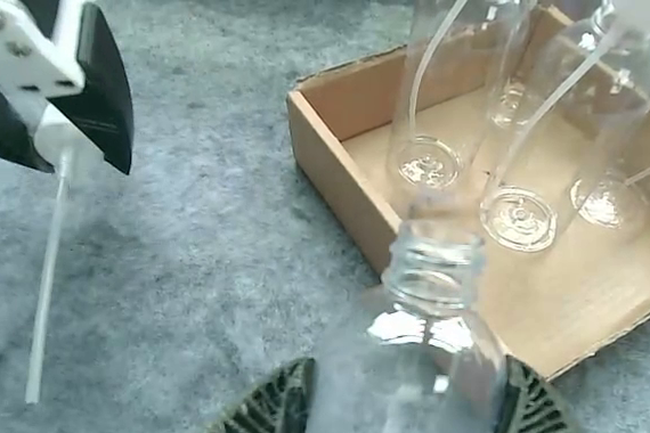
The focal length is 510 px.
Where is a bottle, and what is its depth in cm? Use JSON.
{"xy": [411, 373], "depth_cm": 10.5}
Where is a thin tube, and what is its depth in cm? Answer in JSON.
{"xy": [66, 160], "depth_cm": 19.0}
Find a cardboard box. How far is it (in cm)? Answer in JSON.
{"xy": [562, 302], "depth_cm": 22.2}
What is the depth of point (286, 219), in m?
0.229
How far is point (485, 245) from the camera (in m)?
0.232
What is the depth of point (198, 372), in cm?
19.1
